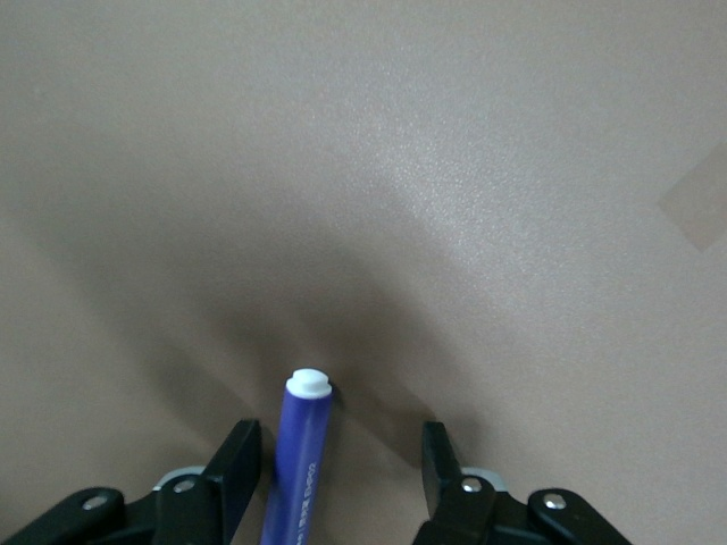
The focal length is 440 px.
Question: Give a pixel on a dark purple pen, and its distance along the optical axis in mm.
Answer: (298, 466), 139mm

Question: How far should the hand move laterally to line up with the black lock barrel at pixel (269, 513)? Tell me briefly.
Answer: I don't see the black lock barrel anywhere in the frame.

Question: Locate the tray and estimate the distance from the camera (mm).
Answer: I can't see the tray here.

